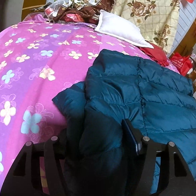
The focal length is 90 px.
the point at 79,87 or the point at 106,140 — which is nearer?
the point at 106,140

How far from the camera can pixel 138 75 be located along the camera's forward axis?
17.1 centimetres

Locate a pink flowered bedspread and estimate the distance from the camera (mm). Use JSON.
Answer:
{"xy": [25, 63], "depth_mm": 165}

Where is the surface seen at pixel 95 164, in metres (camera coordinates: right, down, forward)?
(-0.003, 0.067, 0.076)

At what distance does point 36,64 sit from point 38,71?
0.03 metres

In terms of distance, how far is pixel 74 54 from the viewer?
23.7 centimetres

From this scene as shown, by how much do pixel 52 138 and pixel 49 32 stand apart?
0.44 meters

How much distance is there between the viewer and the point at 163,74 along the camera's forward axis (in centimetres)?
19.1

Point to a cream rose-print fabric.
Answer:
[149,16]

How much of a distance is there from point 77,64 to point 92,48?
12.0cm

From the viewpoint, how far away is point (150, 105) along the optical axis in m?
0.13

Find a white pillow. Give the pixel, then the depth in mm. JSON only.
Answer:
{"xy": [120, 30], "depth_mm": 492}

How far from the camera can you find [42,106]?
13.1 cm

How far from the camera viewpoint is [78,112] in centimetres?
11.9

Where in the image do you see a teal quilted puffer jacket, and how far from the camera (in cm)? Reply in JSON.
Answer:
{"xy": [153, 93], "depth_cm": 14.2}

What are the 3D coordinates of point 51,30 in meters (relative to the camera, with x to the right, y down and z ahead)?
(-0.224, -0.318, 0.311)

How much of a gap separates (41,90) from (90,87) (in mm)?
91

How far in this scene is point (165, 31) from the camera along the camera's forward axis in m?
0.56

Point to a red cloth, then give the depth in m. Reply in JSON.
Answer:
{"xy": [155, 54], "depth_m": 0.520}

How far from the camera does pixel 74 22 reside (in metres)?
0.49

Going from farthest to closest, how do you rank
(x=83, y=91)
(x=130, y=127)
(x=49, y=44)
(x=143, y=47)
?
(x=143, y=47) > (x=49, y=44) > (x=83, y=91) > (x=130, y=127)
